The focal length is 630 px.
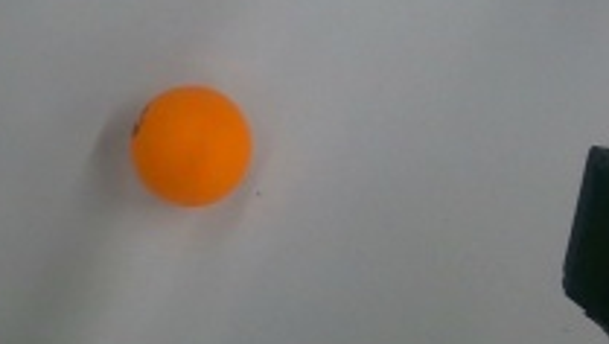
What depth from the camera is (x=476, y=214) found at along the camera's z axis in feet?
0.842

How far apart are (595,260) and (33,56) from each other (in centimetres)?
20.6

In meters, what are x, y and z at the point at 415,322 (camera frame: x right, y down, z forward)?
(0.040, 0.055, 0.248)

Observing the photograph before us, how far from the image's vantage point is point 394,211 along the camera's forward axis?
0.250m

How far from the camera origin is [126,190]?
23.0cm

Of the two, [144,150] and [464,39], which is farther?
[464,39]

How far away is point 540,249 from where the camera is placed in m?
0.260

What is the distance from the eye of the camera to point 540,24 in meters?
0.268

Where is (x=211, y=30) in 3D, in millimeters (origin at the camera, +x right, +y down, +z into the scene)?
(-37, -55, 241)

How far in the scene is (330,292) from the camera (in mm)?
243

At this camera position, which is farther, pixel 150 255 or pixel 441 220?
pixel 441 220

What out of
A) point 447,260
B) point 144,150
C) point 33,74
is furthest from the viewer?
point 447,260

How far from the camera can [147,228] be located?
231 mm

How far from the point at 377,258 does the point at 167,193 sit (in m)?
0.088

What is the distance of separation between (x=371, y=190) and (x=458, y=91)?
0.053m

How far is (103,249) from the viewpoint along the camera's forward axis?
0.227 metres

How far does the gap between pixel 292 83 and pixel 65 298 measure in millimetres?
117

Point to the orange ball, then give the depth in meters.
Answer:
[190, 147], 0.196 meters
